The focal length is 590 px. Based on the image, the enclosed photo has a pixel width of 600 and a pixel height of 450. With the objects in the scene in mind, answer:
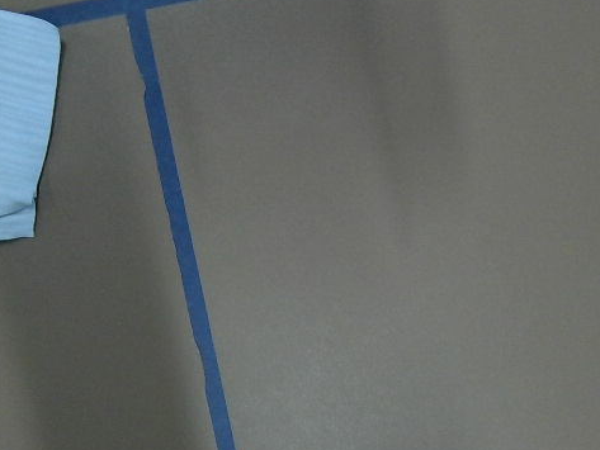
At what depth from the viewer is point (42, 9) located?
0.30m

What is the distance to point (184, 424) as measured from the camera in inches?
12.76

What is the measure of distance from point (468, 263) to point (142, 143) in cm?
18.5

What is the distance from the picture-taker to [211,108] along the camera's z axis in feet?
1.01

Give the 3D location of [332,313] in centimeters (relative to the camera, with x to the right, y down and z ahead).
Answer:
(1.8, 4.9, 32.0)

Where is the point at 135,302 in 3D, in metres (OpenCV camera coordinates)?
(-0.090, 0.042, 0.318)

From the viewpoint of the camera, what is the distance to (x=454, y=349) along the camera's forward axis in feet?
1.06

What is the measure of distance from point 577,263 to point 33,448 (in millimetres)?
320

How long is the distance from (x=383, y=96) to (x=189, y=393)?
0.19 metres

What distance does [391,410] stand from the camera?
0.33 m

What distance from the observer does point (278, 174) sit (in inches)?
12.29

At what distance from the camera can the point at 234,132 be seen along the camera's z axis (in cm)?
30.9

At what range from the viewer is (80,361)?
0.32m

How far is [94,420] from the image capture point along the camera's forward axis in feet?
1.06

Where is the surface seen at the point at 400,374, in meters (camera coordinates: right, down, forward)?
(0.056, 0.084, 0.324)

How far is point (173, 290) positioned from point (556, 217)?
0.690 feet

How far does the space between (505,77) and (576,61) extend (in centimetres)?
3.7

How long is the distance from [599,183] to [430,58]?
0.11 m
